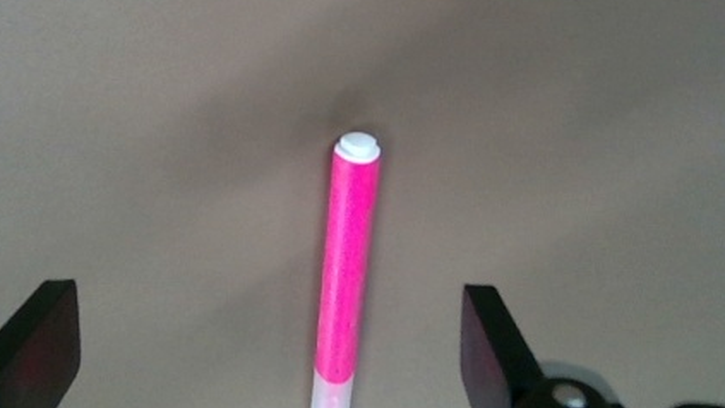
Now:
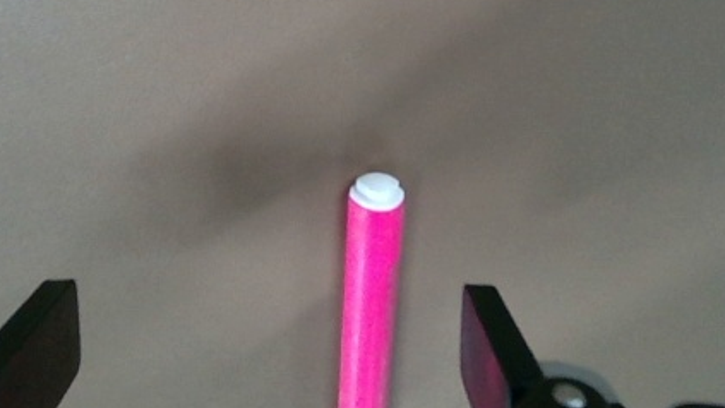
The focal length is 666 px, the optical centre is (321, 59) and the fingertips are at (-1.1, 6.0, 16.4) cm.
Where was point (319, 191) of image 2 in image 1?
[307, 147]
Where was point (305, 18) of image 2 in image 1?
out of view
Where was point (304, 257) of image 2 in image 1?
[293, 203]
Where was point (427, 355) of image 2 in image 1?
[396, 286]
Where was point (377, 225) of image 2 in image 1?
[358, 175]
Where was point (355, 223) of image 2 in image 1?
[338, 174]
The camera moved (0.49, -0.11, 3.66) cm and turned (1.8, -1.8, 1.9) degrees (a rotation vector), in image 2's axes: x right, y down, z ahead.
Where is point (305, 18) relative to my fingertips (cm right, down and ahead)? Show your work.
Same point in image 1: out of view, so can't triangulate
Depth ≈ 17.9 cm
Right of the camera = (x − centre x) × depth ÷ focal length = (305 − 321) × 17.9 ÷ 666 = -0.4 cm
Down from the camera = (y − centre y) × depth ÷ focal length = (18 − 59) × 17.9 ÷ 666 = -1.1 cm
Offset = (right, down, depth) − fingertips = (-0.4, -1.1, 17.9) − (-1.1, 6.0, 16.4) = (0.7, -7.1, 1.5) cm
Between the fingers? no
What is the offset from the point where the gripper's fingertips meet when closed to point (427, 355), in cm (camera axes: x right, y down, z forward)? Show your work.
Same point in image 1: (396, 286)
Lens distortion: small
With the camera's turn undone = (396, 286) rotated by (-1.8, 1.8, -1.9) degrees = (426, 308)
Shift in y = 308 − 355 = -47 px
Pixels from centre = 308 − 59 = 249 px
Depth = (focal length × move down − pixels from centre × move ahead) ÷ shift = (666 × (-0.11) − 249 × 3.66) ÷ (-47) = (-73.26 − 911.34) ÷ (-47) = -984.6 ÷ (-47) = 20.9 cm
Right of the camera = (x − centre x) × depth ÷ focal length = (427 − 321) × 20.9 ÷ 666 = 3.3 cm
Down from the camera = (y − centre y) × depth ÷ focal length = (355 − 59) × 20.9 ÷ 666 = 9.3 cm
Offset = (right, down, depth) − fingertips = (3.3, 9.3, 20.9) − (-1.1, 6.0, 16.4) = (4.4, 3.3, 4.5) cm
Between the fingers? no
